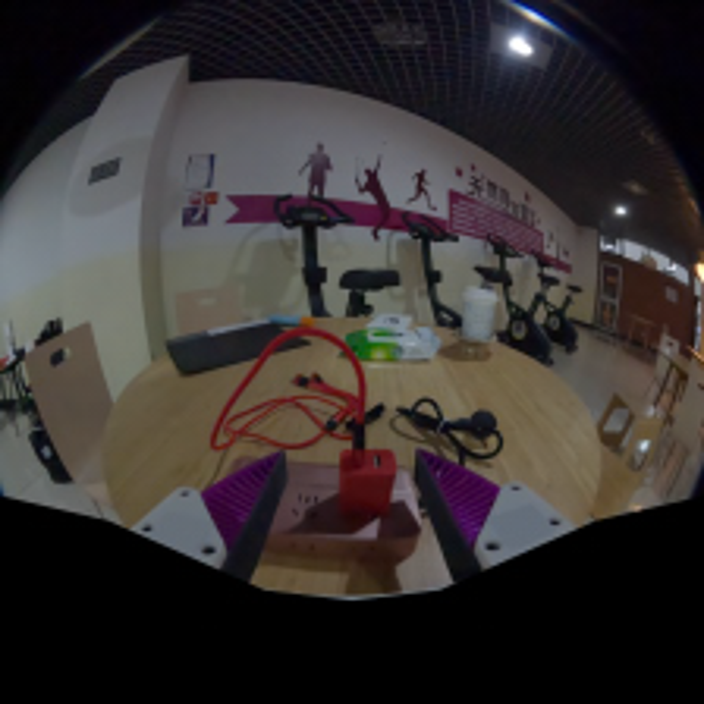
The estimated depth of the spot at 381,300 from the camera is 253.0 centimeters.
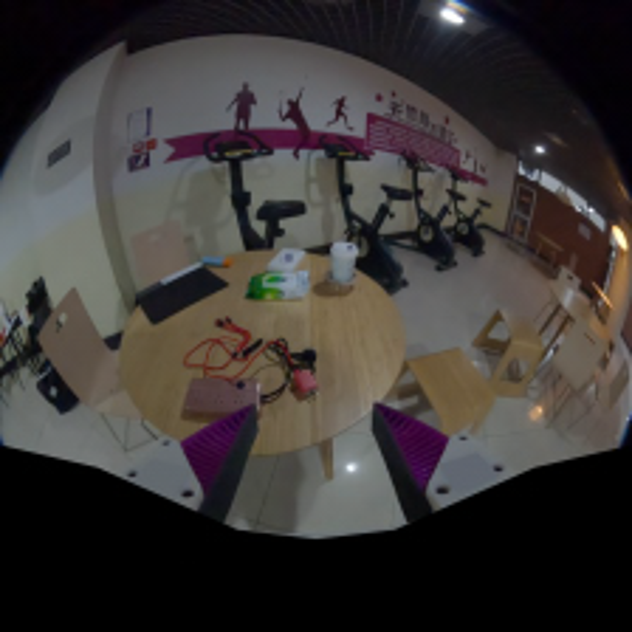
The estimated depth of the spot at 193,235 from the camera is 199.2 centimeters.
